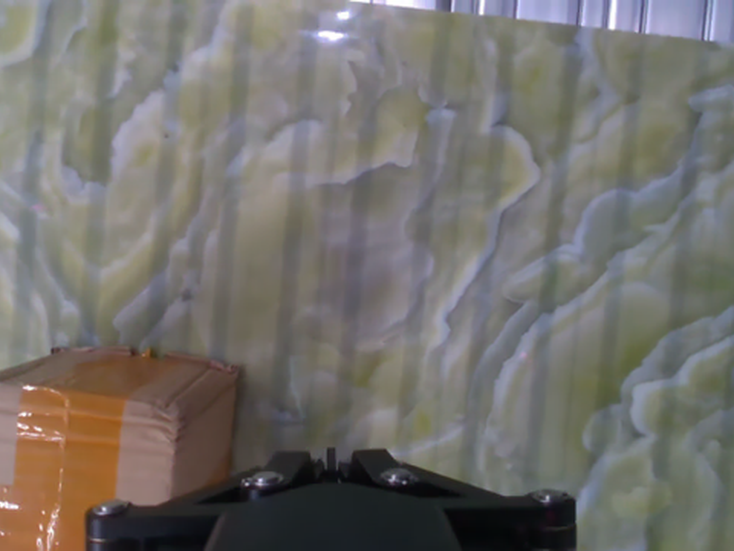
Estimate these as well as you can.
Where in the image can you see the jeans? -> No jeans in view, so I can't say.
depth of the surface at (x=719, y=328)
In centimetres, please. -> The camera is 42.7 cm from the surface at (x=719, y=328).
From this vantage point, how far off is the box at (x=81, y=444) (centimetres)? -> 29.9 cm or so.
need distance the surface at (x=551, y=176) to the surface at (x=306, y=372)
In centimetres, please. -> It's about 18.9 cm.
